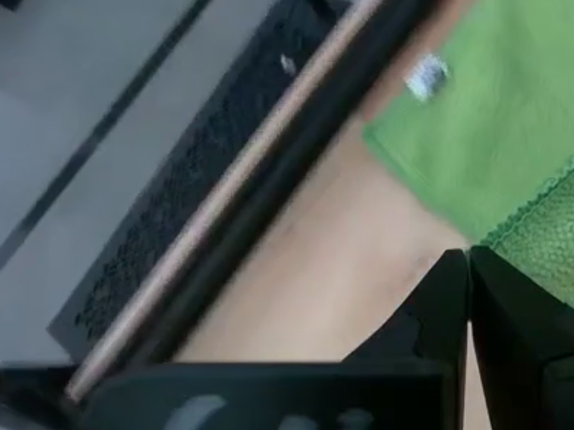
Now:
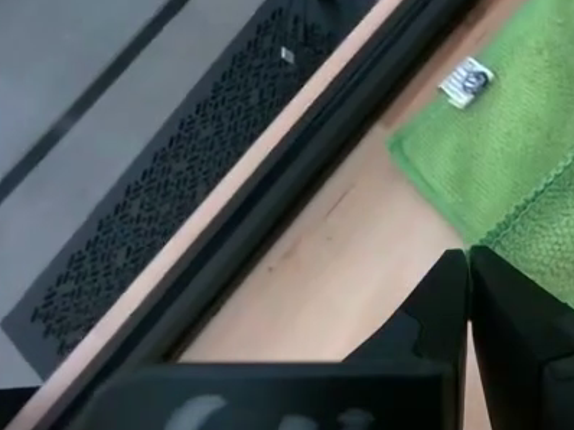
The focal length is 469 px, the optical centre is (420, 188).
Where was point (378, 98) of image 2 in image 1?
[354, 96]
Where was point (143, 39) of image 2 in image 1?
[157, 59]
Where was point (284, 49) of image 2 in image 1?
[285, 58]
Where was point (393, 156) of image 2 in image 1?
[369, 144]
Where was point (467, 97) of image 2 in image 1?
[427, 90]
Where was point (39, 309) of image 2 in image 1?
[81, 314]
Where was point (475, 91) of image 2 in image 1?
[433, 85]
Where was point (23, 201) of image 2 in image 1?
[58, 221]
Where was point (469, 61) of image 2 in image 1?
[429, 56]
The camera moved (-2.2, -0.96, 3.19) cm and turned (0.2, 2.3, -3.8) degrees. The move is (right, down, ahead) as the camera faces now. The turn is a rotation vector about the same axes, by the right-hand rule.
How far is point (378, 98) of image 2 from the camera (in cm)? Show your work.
Match in image 1: (354, 96)
Lens distortion: small
Without the rotation = (354, 96) rotated by (-0.2, -2.3, 3.8) degrees = (341, 92)
Shift in x = 341 - 378 = -37 px
Pixels from centre = 341 - 420 = -79 px
Depth = (focal length × move right - pixels from centre × move ahead) / shift = (469 × (-2.2) - (-79) × 3.19) / (-37) = (-1031.8 - (-252.01)) / (-37) = -779.79 / (-37) = 21.1 cm
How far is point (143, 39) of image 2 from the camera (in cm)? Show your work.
Match in image 1: (157, 59)
Lens distortion: small
Without the rotation = (157, 59) rotated by (-0.2, -2.3, 3.8) degrees = (141, 40)
Shift in x = 141 - 143 = -2 px, too small to triangulate
Estimated depth ≈ 152.1 cm
